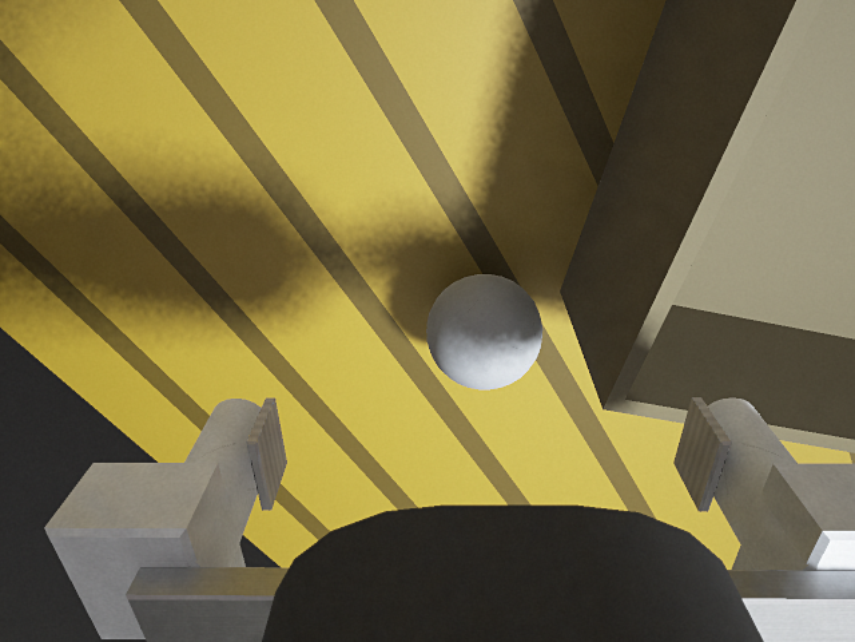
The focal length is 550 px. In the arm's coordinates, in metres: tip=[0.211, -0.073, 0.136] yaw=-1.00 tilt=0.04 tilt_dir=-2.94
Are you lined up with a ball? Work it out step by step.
Ball: pixel (484, 332)
Going straight down, the gripper lands at: (470, 298)
Error right in the image ≈ 0.005 m
Error up in the image ≈ -0.008 m
Image right, in the arm's axes = (cos(yaw), sin(yaw)) = (cos(-1.00), sin(-1.00)) = (0.540, -0.841)
Image up, in the arm's axes = (-sin(yaw), cos(yaw)) = (0.841, 0.540)
Move = error right × image right + error up × image up = 0.005 × (0.540, -0.841) + (-0.008) × (0.841, 0.540) = (-0.004, -0.009) m
New position = tip + move = (0.211, -0.073) + (-0.004, -0.009) = (0.207, -0.082) m
Length of the move = √((-0.004)² + (-0.009)²) = 0.010 m
Lined up (within 0.02 m)? 0.010 < 0.02, so yes
